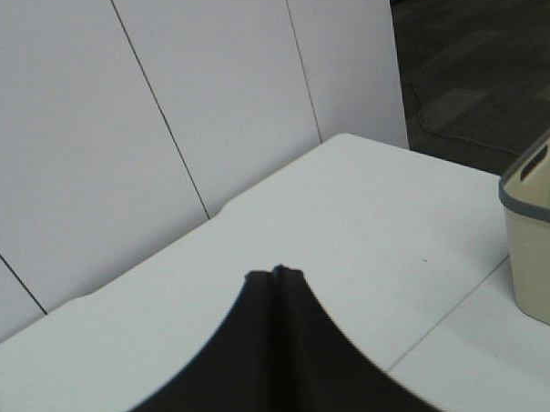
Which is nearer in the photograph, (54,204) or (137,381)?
(137,381)

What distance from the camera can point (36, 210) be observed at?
88.5 centimetres

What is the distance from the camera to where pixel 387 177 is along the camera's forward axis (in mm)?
1007

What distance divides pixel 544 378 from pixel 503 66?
115.86 inches

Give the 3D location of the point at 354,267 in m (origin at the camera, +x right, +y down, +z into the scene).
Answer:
(0.142, 0.110, 0.810)

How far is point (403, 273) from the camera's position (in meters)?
0.77

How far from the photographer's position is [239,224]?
3.366 feet

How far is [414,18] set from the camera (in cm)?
435.5

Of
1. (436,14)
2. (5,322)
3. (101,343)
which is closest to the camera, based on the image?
(101,343)

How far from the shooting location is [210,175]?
1.08m

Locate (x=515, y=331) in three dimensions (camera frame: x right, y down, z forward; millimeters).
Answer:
(327, 170, 628)

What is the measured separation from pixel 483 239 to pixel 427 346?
0.784 ft

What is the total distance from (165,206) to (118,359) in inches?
14.24

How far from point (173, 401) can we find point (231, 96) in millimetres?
1026

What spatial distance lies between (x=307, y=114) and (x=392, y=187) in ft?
1.15

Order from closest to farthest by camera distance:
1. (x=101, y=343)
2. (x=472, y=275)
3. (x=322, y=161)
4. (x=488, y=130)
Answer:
(x=472, y=275)
(x=101, y=343)
(x=322, y=161)
(x=488, y=130)

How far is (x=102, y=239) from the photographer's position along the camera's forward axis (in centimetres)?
98.3

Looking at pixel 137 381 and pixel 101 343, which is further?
pixel 101 343

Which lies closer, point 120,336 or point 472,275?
point 472,275

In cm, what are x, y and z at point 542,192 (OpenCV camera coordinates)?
(38.6, -2.0, 65.9)

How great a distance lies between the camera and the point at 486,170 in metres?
2.16

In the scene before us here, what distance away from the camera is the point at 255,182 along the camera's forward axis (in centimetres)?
117.4

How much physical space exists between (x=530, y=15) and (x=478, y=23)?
38.1cm
